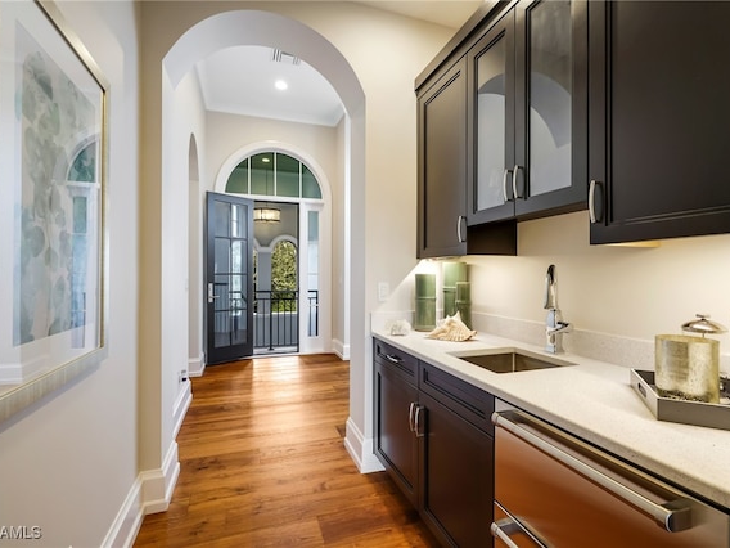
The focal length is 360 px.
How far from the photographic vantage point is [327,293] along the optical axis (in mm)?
5361

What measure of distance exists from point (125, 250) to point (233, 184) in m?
3.68

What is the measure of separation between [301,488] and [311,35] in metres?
2.72

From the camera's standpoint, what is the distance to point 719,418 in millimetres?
830

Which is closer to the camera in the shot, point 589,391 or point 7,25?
point 7,25

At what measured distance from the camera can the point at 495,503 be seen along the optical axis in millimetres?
1142

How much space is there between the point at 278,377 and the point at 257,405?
854 mm

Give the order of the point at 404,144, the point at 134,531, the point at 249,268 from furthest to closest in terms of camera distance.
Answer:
the point at 249,268
the point at 404,144
the point at 134,531

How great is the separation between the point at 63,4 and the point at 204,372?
397 cm

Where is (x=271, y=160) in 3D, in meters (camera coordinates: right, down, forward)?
(-1.36, -1.66, 5.20)

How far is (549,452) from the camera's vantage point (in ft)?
3.06

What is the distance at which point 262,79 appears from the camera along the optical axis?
409 cm

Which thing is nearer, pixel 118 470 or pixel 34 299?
pixel 34 299

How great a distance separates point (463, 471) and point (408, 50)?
2461mm

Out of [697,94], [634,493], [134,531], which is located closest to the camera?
[634,493]

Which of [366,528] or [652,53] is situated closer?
[652,53]

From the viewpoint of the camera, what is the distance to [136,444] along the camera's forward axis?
1.86m

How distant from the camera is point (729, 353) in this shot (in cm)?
112

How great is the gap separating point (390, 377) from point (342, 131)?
411 cm

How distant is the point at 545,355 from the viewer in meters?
1.59

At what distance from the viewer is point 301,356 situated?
513cm

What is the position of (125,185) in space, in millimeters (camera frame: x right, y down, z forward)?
(-1107, -407, 1649)

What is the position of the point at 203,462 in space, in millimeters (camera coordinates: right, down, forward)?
(-1062, 1238, 2352)
